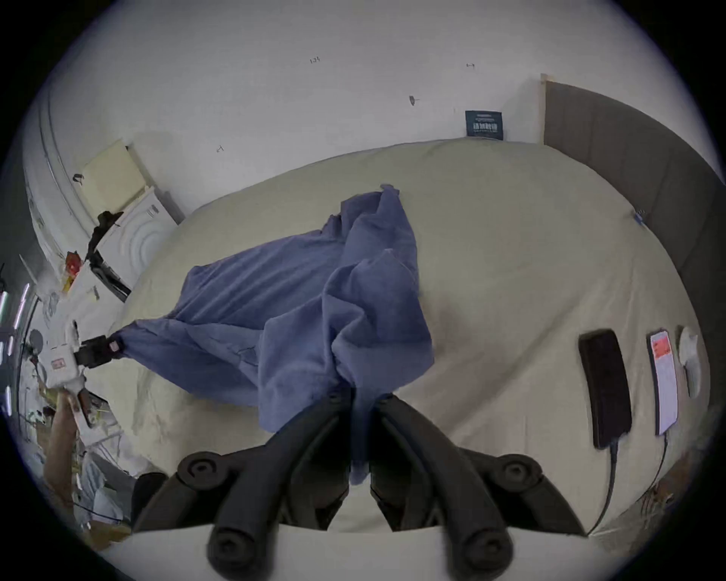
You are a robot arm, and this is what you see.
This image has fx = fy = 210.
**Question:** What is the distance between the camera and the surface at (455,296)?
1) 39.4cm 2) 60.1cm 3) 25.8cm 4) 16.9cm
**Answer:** 3) 25.8cm

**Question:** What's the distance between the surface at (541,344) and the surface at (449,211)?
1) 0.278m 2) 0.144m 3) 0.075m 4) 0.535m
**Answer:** 1) 0.278m

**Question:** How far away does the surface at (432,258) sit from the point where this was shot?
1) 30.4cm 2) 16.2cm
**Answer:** 1) 30.4cm

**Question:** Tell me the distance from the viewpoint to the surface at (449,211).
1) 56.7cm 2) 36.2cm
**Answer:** 2) 36.2cm

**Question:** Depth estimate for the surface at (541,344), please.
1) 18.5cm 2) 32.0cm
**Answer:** 1) 18.5cm

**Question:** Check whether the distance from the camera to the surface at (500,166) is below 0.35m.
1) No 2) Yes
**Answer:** 1) No

